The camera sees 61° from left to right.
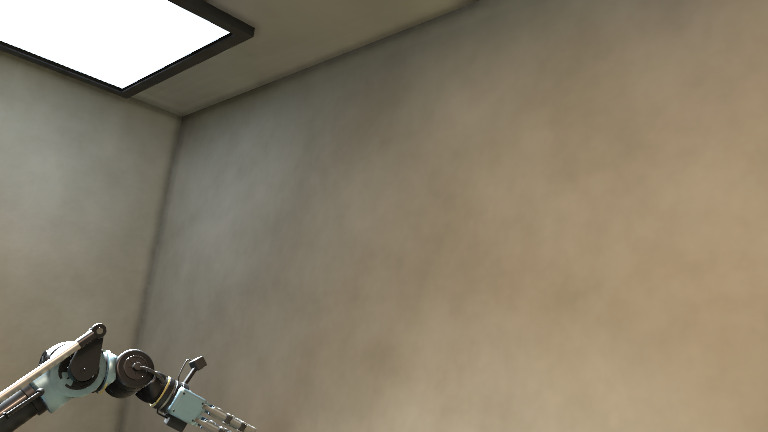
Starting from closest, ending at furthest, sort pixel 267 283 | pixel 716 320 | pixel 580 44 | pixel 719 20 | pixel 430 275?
pixel 716 320 < pixel 719 20 < pixel 580 44 < pixel 430 275 < pixel 267 283

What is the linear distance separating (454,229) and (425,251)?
0.326 ft

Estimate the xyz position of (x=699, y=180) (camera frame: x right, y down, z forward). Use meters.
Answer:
(0.575, -0.065, 1.201)

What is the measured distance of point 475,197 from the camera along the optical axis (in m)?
1.563

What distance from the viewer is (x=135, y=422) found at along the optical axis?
8.003 ft

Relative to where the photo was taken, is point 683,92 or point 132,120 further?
point 132,120

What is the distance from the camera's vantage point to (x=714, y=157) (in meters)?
1.192

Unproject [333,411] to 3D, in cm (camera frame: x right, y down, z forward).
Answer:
(-13.2, 51.0, 171.9)

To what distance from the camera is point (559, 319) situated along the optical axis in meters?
1.329

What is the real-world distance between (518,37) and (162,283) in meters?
1.684

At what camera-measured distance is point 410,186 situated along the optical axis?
5.670 feet

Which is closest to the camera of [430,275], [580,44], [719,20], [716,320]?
[716,320]

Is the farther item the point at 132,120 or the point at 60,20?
the point at 132,120

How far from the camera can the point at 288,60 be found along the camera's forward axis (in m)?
2.186

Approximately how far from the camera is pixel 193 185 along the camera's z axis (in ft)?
8.494

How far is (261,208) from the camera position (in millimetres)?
2204

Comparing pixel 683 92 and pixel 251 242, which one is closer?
pixel 683 92

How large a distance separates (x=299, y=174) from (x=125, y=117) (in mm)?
975

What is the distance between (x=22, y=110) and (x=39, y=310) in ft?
2.365

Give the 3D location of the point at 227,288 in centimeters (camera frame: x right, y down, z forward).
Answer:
(-52.9, 24.5, 222.7)

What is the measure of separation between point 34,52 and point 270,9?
3.322 feet

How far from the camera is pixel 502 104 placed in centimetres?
157.7

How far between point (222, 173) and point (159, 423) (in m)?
0.918
